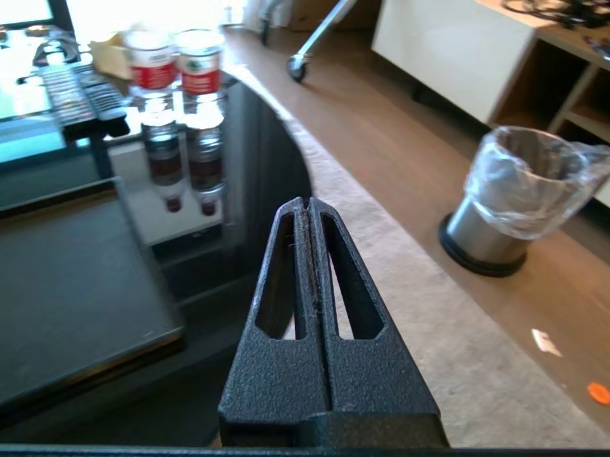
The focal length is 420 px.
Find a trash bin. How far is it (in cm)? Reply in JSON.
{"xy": [528, 189], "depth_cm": 85.3}
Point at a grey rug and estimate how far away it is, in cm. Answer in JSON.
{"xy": [506, 407], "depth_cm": 83.0}
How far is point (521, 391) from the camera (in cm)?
85.3
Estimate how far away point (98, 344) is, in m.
0.357
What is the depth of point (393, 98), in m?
1.673
